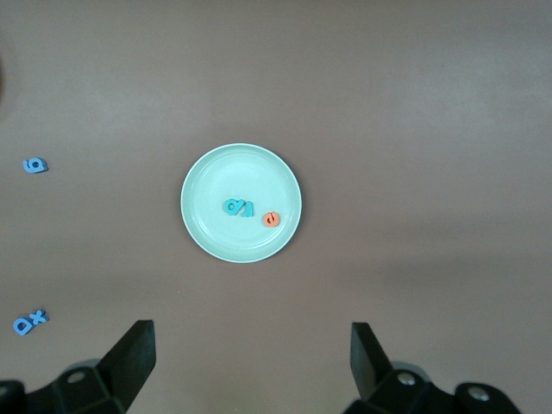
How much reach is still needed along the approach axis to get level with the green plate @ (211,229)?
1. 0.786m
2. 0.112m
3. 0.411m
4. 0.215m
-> 3.
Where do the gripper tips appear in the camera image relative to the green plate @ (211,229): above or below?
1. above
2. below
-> 2.
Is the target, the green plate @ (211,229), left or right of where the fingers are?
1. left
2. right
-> 1.
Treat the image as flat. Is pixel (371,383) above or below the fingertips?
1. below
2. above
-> 1.
